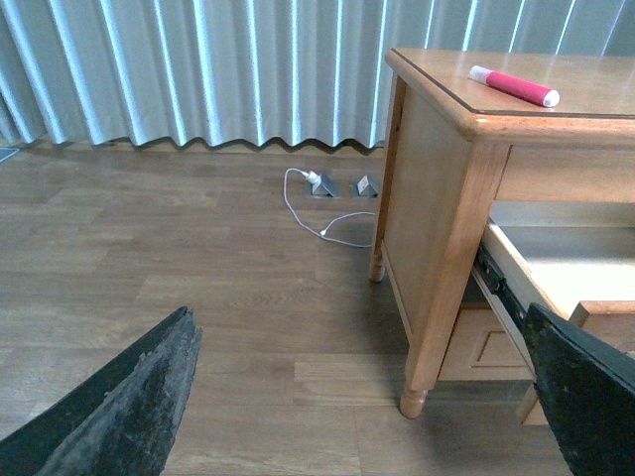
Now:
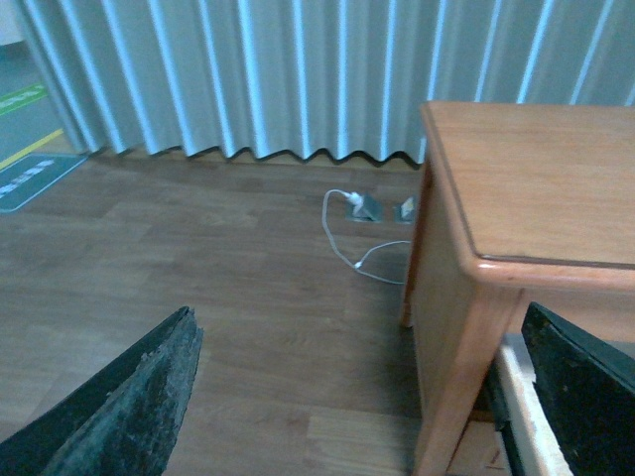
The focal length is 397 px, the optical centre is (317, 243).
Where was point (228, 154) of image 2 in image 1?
[180, 142]
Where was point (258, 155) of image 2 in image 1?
[211, 143]
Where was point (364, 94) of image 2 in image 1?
[315, 82]
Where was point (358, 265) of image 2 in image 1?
[323, 233]
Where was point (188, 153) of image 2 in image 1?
[137, 142]
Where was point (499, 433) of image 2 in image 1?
[495, 296]
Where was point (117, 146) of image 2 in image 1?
[56, 136]
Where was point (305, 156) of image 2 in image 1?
[259, 143]
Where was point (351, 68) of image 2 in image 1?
[302, 55]
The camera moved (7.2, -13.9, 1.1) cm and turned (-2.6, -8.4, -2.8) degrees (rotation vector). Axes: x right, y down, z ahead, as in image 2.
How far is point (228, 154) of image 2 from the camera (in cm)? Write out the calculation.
In image 1: (180, 142)
Lens distortion: small
With the camera's turn undone = (180, 142) rotated by (2.6, 8.4, 2.8) degrees = (246, 122)
Parallax in y = 122 - 154 = -32 px
Pixels from centre = 122 - 243 = -121 px
Depth = (focal length * move down - pixels from centre * move ahead) / parallax = (397 * (-13.9) - (-121) * 1.1) / (-32) = (-5518.3 - (-133.1)) / (-32) = -5385.2 / (-32) = 168.3 cm
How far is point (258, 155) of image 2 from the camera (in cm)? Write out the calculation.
In image 1: (211, 143)
Lens distortion: small
With the camera's turn undone = (211, 143) rotated by (2.6, 8.4, 2.8) degrees = (276, 123)
Parallax in y = 123 - 155 = -32 px
Pixels from centre = 123 - 243 = -120 px
Depth = (focal length * move down - pixels from centre * move ahead) / parallax = (397 * (-13.9) - (-120) * 1.1) / (-32) = (-5518.3 - (-132)) / (-32) = -5386.3 / (-32) = 168.3 cm
